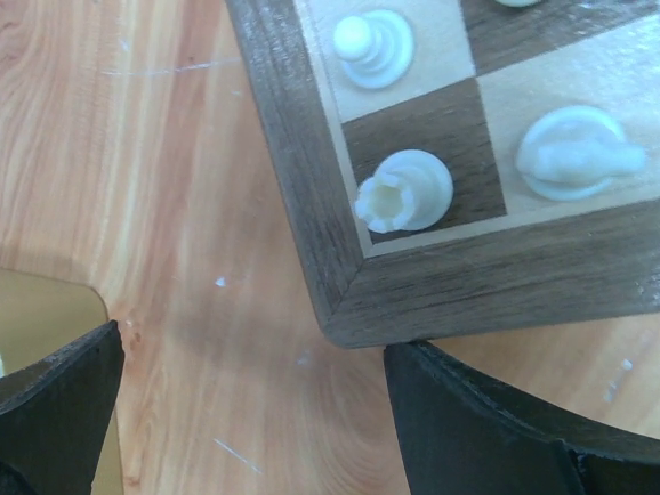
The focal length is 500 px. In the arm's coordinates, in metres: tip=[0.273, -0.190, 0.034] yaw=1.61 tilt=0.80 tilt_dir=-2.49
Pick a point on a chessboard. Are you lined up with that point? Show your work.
Chessboard: at (525, 261)
Going straight down, the gripper lands at: (286, 315)
Offset right in the image ≈ 0.069 m
Offset up in the image ≈ 0.032 m
Image right, in the arm's axes = (cos(yaw), sin(yaw)) = (cos(1.61), sin(1.61)) = (-0.039, 0.999)
Image up, in the arm's axes = (-sin(yaw), cos(yaw)) = (-0.999, -0.039)
Move = offset right · image right + offset up · image up = 0.069 · (-0.039, 0.999) + 0.032 · (-0.999, -0.039) = (-0.035, 0.068) m
Goal = tip + move = (0.273, -0.190) + (-0.035, 0.068) = (0.238, -0.122) m
Length of the move = √((-0.035)² + 0.068²) = 0.076 m
Lined up (within 0.02 m)? 0.076 ≥ 0.02, so no
